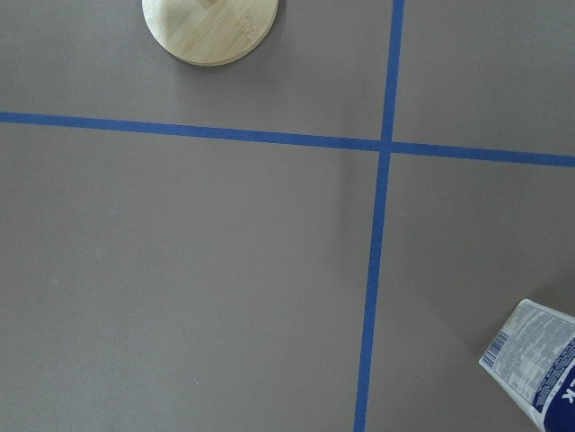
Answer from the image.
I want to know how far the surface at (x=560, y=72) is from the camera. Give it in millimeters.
Roughly 368mm
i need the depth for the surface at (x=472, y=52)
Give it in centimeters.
Roughly 37.5cm
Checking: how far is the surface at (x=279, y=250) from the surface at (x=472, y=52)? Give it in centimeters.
Roughly 24.9cm
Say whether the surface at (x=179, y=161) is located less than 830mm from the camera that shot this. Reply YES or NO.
YES
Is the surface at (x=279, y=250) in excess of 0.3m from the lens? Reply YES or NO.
YES
